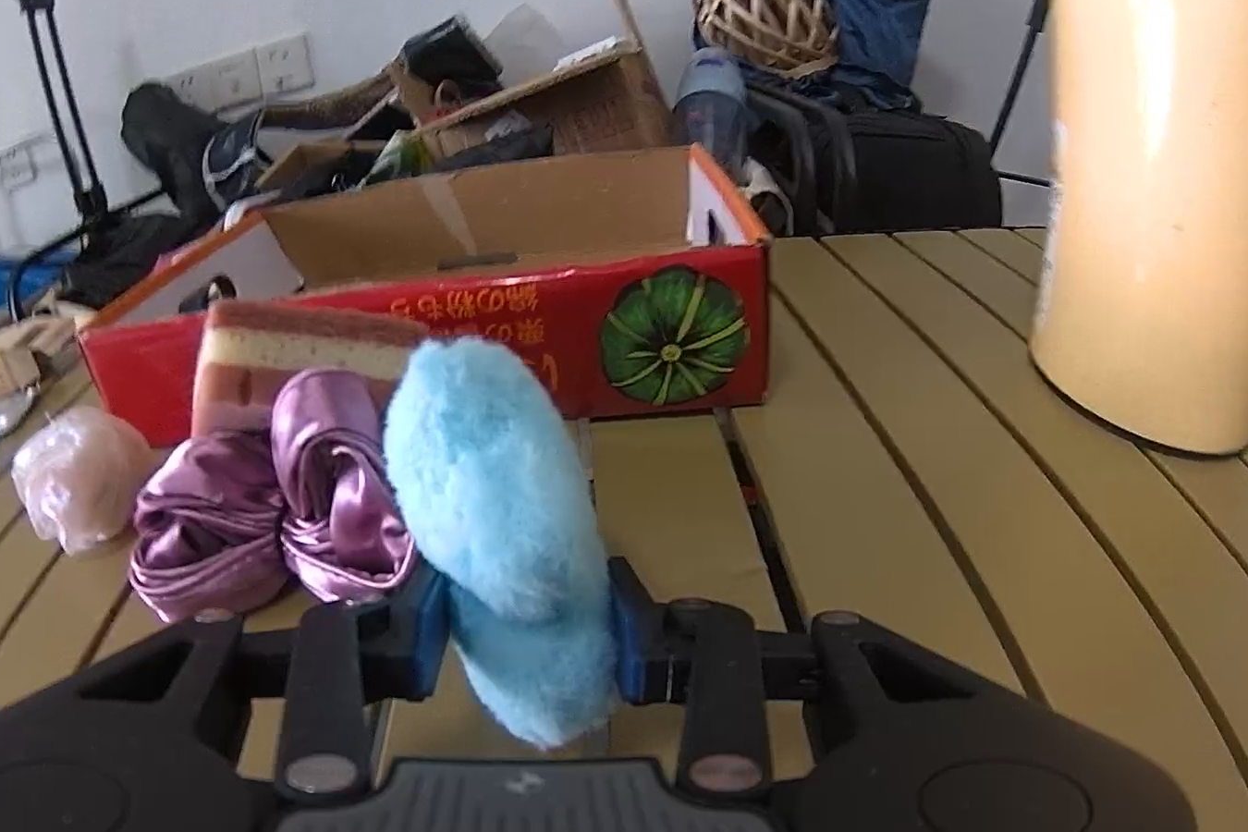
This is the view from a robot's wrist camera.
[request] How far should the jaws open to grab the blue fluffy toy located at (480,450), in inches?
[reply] About 1.1 in
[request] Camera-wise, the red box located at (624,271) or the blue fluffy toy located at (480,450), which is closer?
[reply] The blue fluffy toy
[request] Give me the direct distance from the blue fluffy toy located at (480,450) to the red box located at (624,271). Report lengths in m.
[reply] About 0.160 m
